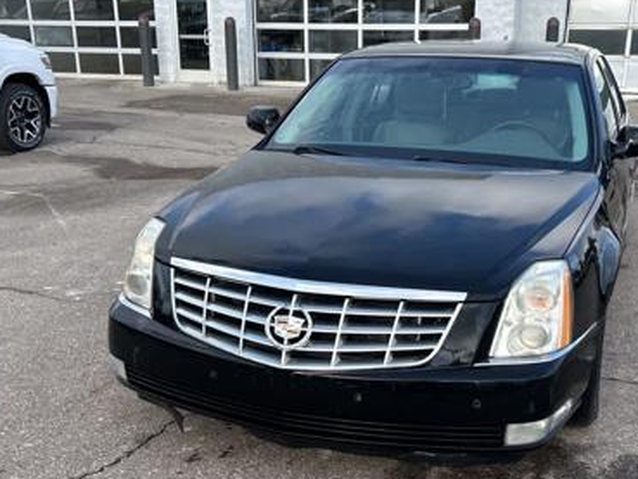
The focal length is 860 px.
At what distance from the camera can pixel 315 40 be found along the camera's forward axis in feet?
56.6

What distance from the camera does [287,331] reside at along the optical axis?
2951 mm

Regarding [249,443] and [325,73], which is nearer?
[249,443]

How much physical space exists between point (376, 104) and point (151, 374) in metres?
2.11

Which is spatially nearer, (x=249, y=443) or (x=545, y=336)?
(x=545, y=336)

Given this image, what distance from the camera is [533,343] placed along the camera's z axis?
2.91m

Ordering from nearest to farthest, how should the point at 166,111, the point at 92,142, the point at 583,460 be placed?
1. the point at 583,460
2. the point at 92,142
3. the point at 166,111

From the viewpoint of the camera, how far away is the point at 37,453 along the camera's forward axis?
3.53 meters

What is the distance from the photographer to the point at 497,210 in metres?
3.42

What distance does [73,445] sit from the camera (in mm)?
3597

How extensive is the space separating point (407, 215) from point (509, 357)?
771 millimetres

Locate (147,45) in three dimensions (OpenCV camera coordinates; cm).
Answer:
(-343, -387, 1773)

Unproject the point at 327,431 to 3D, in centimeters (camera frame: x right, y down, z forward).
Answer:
(3, 67, 296)

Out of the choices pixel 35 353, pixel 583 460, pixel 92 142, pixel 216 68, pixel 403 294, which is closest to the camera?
pixel 403 294

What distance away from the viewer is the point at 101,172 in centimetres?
967

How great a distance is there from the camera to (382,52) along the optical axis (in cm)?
509

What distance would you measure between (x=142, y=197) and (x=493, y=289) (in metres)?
5.96

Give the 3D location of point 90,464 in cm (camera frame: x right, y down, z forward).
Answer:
(-92, 91, 343)

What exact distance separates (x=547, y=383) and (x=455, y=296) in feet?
1.40

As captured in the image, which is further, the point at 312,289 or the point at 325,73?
the point at 325,73

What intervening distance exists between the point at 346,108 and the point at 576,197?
157cm

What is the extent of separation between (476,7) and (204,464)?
1392 centimetres

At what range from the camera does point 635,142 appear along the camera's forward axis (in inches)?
180
